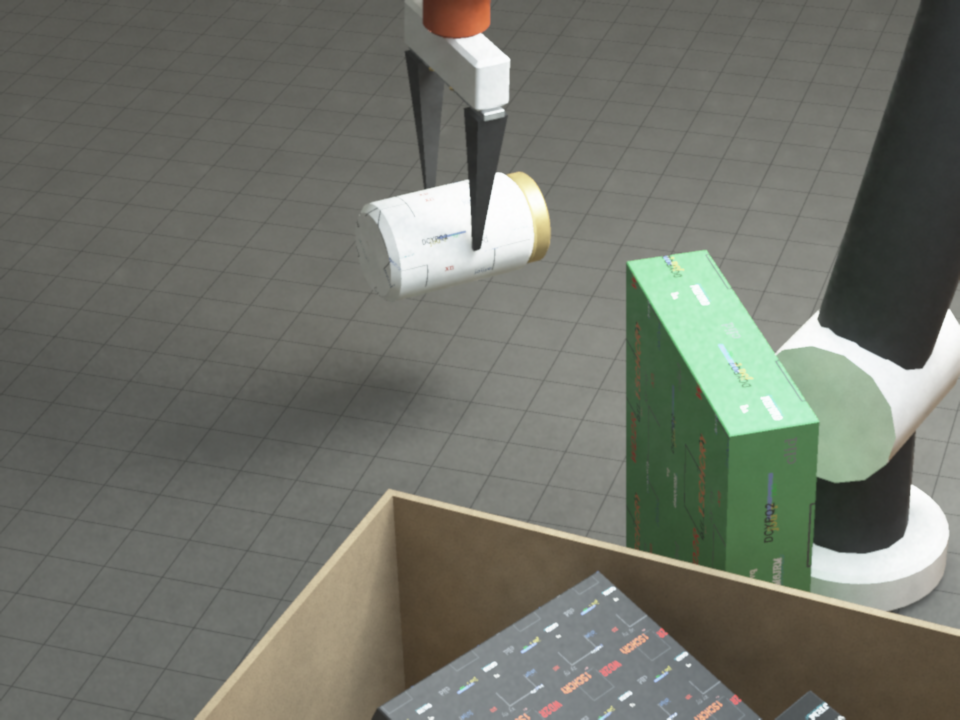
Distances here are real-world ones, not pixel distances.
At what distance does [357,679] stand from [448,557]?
0.308 ft

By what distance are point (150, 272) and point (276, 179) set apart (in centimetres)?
20.3

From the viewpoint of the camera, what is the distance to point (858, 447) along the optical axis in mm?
1576

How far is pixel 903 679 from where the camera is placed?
51.70 inches

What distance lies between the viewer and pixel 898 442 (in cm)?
156.9

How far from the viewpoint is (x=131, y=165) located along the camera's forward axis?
2.286 metres

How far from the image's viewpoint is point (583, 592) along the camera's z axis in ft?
4.324

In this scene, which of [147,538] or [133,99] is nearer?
[147,538]

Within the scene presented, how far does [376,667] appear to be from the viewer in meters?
1.444

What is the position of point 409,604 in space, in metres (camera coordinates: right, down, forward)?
(-0.044, 0.154, 1.454)

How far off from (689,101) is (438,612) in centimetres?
104.2

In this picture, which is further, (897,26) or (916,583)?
(897,26)

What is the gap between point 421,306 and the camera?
6.678ft

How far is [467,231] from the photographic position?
1740 millimetres

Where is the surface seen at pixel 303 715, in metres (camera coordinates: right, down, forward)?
(-0.104, 0.209, 1.358)

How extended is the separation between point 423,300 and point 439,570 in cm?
64.4

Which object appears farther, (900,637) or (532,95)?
(532,95)
